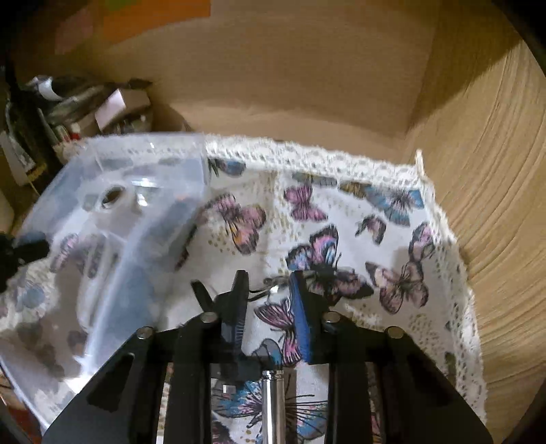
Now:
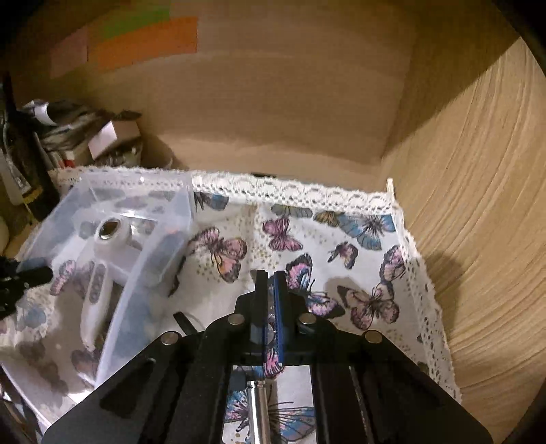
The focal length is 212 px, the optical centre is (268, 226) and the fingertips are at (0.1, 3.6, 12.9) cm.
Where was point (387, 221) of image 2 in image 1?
[415, 197]
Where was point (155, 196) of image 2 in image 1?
[165, 164]
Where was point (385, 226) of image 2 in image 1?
[413, 201]
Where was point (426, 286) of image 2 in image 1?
[457, 267]
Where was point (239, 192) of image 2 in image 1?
[257, 158]
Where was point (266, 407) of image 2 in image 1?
[283, 401]
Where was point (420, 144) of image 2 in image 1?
[448, 117]
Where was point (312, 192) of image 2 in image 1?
[336, 160]
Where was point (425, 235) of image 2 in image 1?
[458, 212]
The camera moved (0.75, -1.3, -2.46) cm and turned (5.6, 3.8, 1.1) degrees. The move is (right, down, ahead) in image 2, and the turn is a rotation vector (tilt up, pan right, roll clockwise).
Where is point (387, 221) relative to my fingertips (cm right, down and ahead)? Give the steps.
In image 1: (415, 197)
Lens distortion: too large to triangulate
Estimated depth: about 26.1 cm
Right of the camera: about 16.7 cm
Down from the camera: about -0.7 cm
From the fingertips = (right, down, depth) - fingertips = (16.7, -0.7, 26.1) - (0.1, 3.6, 12.9) = (16.6, -4.3, 13.2) cm
Is that point where the fingertips would close? no
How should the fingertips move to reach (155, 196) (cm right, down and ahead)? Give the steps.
In image 1: (165, 164)
Lens distortion: too large to triangulate
Estimated depth: about 26.8 cm
Right of the camera: about -16.1 cm
Down from the camera: about -4.2 cm
From the fingertips = (right, down, depth) - fingertips = (-16.1, -4.2, 26.8) - (0.1, 3.6, 12.9) = (-16.2, -7.8, 13.9) cm
Is that point where the fingertips would close? no
